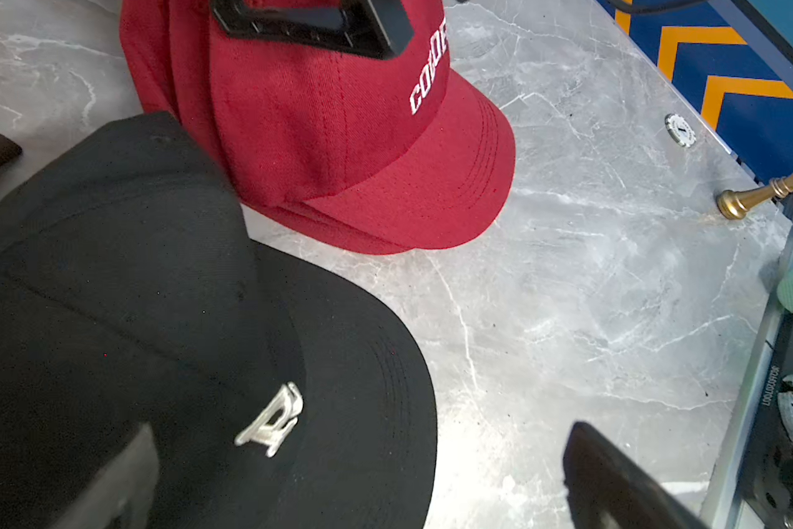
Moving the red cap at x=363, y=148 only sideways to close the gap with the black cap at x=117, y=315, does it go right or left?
Left

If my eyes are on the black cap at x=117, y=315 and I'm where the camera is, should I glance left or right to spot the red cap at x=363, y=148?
Right

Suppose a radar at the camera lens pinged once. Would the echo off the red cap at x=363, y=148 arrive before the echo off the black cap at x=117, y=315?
No

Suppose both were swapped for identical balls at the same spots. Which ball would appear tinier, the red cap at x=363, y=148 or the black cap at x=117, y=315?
The red cap

